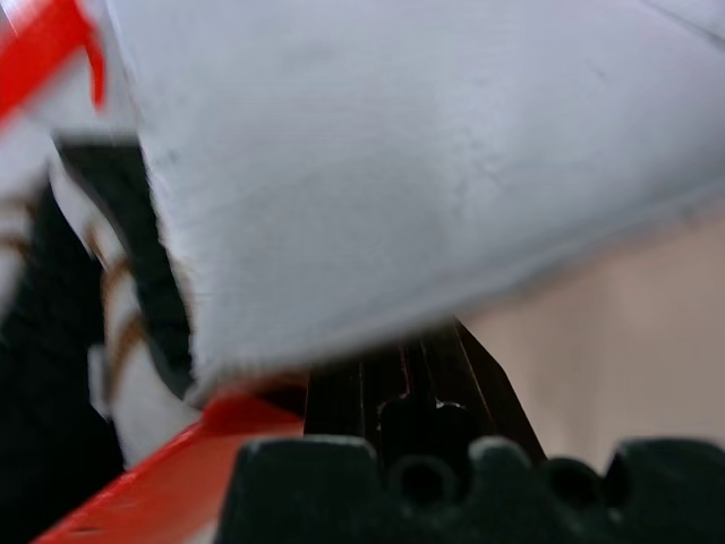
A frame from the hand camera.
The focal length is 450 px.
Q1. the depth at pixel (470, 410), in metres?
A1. 0.066 m

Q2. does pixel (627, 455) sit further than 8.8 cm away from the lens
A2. No

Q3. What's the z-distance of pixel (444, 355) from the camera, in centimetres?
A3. 7.3 cm

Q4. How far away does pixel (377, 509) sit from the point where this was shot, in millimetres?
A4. 51 mm

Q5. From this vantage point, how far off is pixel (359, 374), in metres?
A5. 0.068 m

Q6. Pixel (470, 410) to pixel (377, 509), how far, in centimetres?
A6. 2.2 cm

